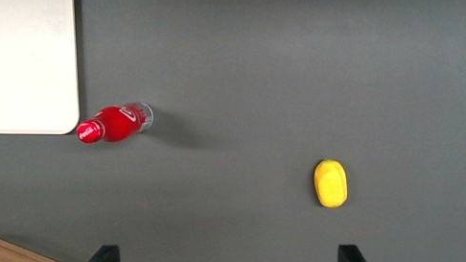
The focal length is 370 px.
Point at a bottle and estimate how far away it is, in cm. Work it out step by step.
Pixel: (114, 124)
Edge pixels: (112, 105), (117, 141)
Apparent span = sqrt((117 - 112)^2 + (141 - 105)^2) = 36 px
Actual span: about 5.2 cm
Depth = focal length * actual span / apparent span = 370 * 5.2 / 36 = 53.4 cm
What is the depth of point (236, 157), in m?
0.636
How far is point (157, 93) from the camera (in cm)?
62.6
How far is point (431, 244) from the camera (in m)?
0.646
